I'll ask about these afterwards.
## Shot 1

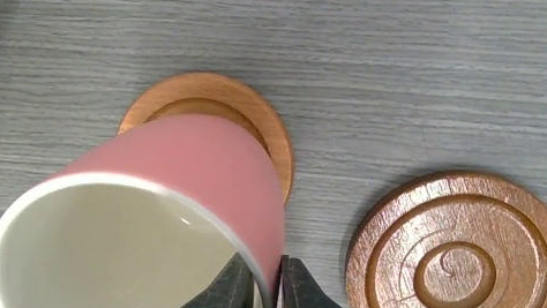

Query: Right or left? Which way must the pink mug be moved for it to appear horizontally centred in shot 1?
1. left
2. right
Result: 2. right
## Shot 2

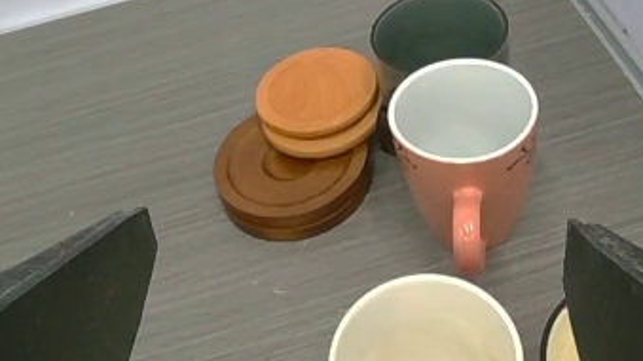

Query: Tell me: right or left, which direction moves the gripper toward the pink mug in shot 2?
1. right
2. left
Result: 1. right
